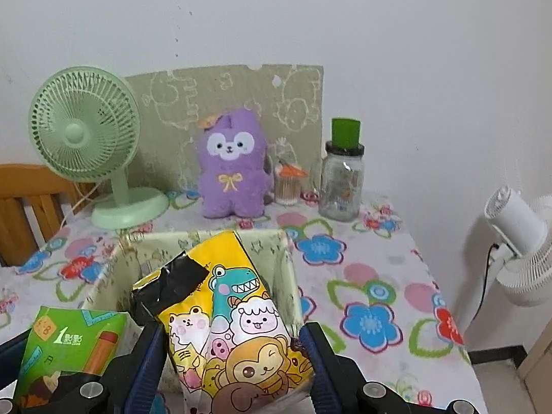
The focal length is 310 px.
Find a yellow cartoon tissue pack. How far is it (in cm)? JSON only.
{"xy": [236, 359], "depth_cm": 9.8}
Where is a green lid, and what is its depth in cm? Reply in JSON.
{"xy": [343, 127], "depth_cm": 48.1}
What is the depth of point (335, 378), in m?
0.081
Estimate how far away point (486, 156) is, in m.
0.558
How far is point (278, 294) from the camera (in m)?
0.327
